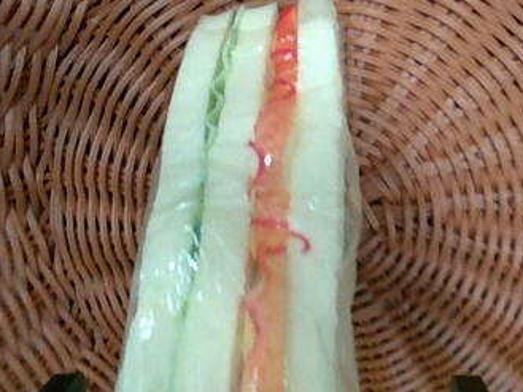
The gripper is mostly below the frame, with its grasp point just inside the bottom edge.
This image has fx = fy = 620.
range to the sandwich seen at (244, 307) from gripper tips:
0.03 meters
